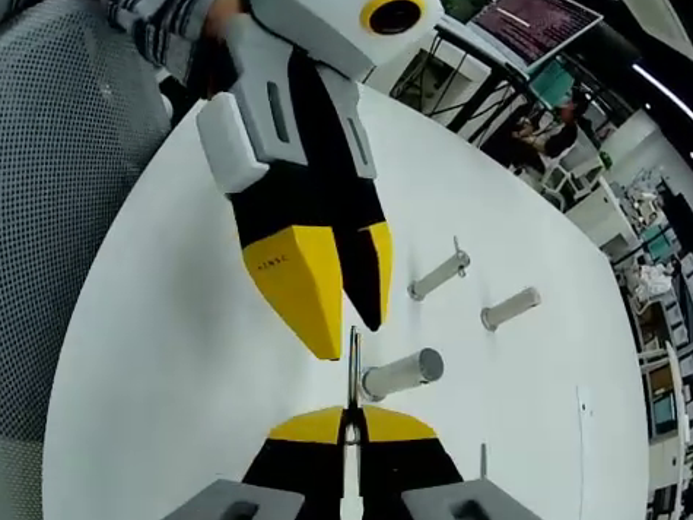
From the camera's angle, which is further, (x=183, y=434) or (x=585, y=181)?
(x=585, y=181)

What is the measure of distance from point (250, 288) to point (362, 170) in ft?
0.38

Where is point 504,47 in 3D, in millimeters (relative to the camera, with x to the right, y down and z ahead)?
(344, -463, 485)

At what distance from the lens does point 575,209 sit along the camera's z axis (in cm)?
274.0

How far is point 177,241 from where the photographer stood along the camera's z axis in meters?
0.19

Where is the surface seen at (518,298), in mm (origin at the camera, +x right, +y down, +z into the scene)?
(167, 36, 264)

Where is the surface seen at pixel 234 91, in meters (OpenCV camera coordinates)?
(-0.035, -0.053, 0.082)

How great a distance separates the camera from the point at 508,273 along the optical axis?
36.7 cm

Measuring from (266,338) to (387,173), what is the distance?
0.785ft

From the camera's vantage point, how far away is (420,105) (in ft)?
7.05

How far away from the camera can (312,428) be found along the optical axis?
0.287ft

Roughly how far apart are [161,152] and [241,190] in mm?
198

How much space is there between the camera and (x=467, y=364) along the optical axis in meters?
0.26

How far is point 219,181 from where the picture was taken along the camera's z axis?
0.290ft

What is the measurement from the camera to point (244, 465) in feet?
0.47

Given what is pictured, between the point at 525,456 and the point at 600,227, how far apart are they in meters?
3.37

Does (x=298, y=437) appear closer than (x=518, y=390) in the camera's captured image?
Yes

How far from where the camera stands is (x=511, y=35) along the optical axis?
0.47 metres

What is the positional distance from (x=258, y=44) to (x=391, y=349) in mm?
215

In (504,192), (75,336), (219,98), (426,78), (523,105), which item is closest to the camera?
(219,98)

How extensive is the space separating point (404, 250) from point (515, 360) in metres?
0.18

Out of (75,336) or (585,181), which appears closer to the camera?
(75,336)

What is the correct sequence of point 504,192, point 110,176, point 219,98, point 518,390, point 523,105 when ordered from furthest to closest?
point 523,105 → point 504,192 → point 518,390 → point 110,176 → point 219,98
